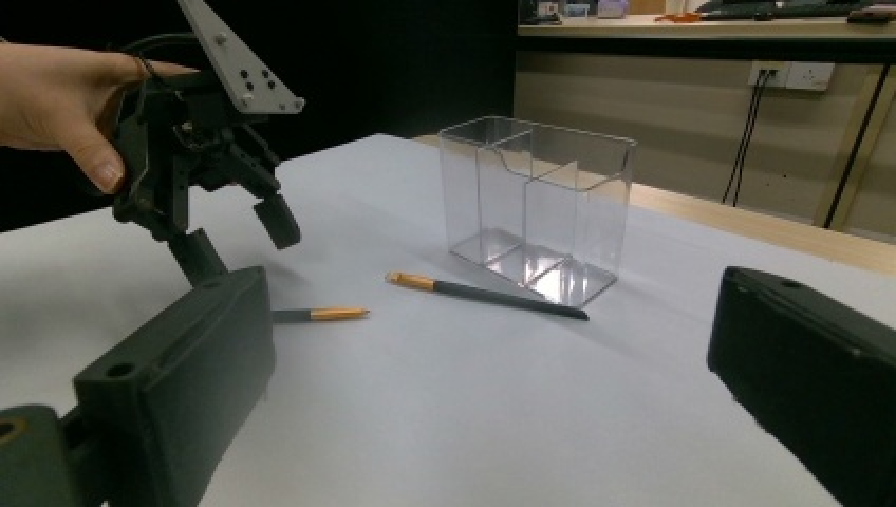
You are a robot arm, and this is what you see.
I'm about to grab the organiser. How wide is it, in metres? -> 0.131 m
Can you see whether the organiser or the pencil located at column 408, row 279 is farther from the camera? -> The pencil
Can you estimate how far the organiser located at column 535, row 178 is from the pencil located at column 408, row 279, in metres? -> 0.121 m
